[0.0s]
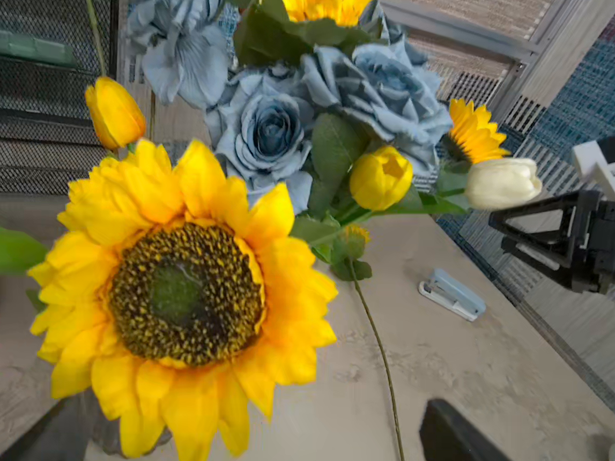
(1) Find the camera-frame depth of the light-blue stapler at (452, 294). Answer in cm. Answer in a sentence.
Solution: The photo places the light-blue stapler at (452, 294) at a depth of 67.8 centimetres.
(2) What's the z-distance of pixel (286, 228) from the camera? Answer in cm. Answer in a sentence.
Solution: In camera coordinates, pixel (286, 228) has a depth of 11.9 centimetres.
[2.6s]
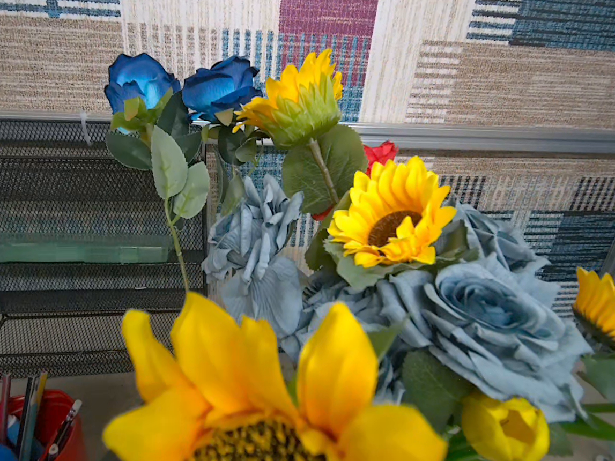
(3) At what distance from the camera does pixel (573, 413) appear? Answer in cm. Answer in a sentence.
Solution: The camera is separated from pixel (573, 413) by 18.8 centimetres.
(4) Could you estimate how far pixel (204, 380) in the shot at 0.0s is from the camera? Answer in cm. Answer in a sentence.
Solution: In camera coordinates, pixel (204, 380) in the shot at 0.0s has a depth of 11.7 centimetres.
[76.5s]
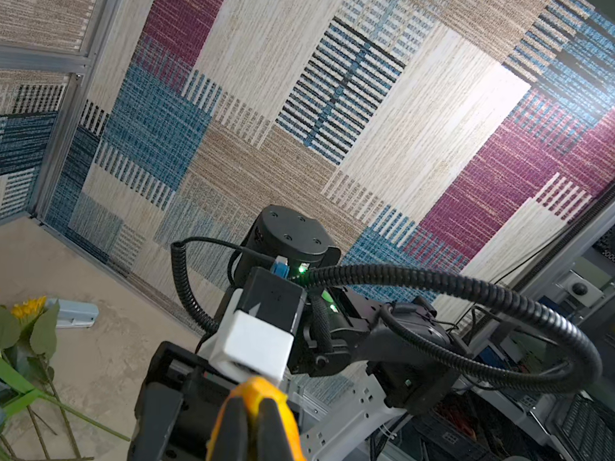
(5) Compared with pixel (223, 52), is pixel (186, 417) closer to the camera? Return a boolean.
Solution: true
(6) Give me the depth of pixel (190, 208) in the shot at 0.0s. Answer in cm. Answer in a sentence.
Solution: The distance between the lens and pixel (190, 208) in the shot at 0.0s is 11.7 centimetres.
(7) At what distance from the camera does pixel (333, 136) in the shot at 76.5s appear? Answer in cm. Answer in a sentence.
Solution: Pixel (333, 136) in the shot at 76.5s sits 73.0 centimetres from the camera.
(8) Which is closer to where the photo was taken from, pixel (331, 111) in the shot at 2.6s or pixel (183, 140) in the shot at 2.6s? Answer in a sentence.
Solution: Between pixel (331, 111) in the shot at 2.6s and pixel (183, 140) in the shot at 2.6s, the one closer to the camera is pixel (331, 111) in the shot at 2.6s.
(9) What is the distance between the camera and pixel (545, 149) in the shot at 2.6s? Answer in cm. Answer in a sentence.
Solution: The depth of pixel (545, 149) in the shot at 2.6s is 61.8 centimetres.
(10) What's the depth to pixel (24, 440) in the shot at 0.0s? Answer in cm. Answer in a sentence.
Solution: Judging by eye, pixel (24, 440) in the shot at 0.0s is 7.2 centimetres from the camera.
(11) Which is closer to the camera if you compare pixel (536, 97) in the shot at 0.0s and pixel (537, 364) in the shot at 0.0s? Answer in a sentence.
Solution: Checking pixel (536, 97) in the shot at 0.0s against pixel (537, 364) in the shot at 0.0s, the one with less depth is pixel (537, 364) in the shot at 0.0s.
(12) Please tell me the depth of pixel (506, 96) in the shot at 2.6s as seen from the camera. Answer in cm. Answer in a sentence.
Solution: Relative to the camera, pixel (506, 96) in the shot at 2.6s sits at a depth of 59.5 centimetres.
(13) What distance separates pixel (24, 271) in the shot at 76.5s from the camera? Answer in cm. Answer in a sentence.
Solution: Looking through the camera, pixel (24, 271) in the shot at 76.5s is about 69.1 centimetres away.
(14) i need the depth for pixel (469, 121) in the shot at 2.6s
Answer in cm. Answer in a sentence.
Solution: Pixel (469, 121) in the shot at 2.6s is at a depth of 60.0 centimetres.
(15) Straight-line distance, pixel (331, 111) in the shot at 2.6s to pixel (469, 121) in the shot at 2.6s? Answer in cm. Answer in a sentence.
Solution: The 3D distance between pixel (331, 111) in the shot at 2.6s and pixel (469, 121) in the shot at 2.6s comes to 43.9 centimetres.
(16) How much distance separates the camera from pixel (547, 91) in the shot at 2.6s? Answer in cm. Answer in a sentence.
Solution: Pixel (547, 91) in the shot at 2.6s has a depth from the camera of 60.8 centimetres.
